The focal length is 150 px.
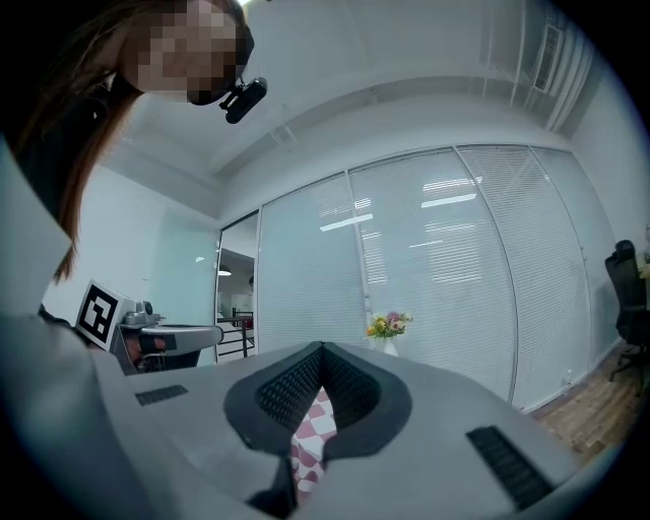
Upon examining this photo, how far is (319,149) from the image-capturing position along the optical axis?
155.6cm

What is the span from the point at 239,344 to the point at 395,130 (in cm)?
366.3

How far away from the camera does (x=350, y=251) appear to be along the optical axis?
117.5 centimetres

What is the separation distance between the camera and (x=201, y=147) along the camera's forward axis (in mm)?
1661

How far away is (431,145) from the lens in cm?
102.2

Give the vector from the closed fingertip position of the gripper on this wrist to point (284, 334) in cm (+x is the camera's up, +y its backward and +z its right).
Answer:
(-55.0, -115.2, -33.4)

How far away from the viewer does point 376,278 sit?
1.050 m

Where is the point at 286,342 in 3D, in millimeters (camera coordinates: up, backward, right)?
(-670, -1236, -321)

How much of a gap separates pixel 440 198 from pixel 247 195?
2.240 m

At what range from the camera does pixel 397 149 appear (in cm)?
117.1

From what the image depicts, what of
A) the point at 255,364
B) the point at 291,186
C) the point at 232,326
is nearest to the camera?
the point at 255,364

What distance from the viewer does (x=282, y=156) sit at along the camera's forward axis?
5.903 feet

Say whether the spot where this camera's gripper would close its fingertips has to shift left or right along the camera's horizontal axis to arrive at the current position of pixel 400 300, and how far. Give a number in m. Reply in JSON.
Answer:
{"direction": "right", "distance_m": 0.523}

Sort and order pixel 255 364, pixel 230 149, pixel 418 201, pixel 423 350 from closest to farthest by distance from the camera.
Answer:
pixel 255 364, pixel 423 350, pixel 418 201, pixel 230 149

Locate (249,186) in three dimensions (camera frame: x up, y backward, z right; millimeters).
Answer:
(1156, -1953, -1080)

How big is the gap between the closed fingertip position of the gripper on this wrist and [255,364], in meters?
0.047

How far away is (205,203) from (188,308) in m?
1.566

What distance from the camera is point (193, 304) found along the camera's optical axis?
1573mm

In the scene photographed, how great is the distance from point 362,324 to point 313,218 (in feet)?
3.257

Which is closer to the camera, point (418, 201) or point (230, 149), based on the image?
point (418, 201)

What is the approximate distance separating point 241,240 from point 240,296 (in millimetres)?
1979

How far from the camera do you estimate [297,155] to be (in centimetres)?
168.7

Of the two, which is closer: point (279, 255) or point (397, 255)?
point (397, 255)

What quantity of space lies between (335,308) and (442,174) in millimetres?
1408

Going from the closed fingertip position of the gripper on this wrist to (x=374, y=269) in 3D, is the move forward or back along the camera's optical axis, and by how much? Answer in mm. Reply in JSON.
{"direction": "forward", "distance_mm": 963}

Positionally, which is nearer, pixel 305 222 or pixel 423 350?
pixel 423 350

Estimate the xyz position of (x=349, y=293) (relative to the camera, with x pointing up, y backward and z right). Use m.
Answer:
(-0.201, -1.117, 0.193)
